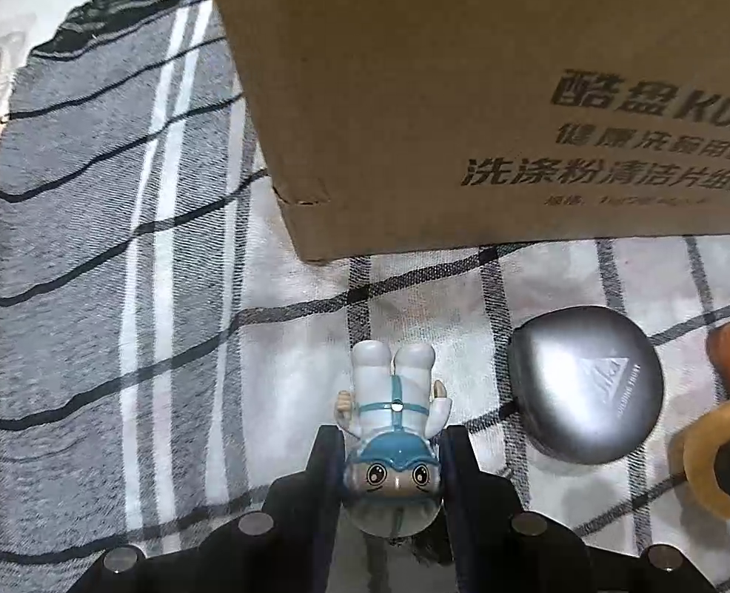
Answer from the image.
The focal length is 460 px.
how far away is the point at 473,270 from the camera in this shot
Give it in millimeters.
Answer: 167mm
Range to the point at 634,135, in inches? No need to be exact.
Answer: 4in
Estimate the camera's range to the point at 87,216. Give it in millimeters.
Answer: 181mm
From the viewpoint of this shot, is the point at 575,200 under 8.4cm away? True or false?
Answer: False
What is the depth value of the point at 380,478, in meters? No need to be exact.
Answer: 0.10m
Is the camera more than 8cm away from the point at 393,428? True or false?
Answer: True
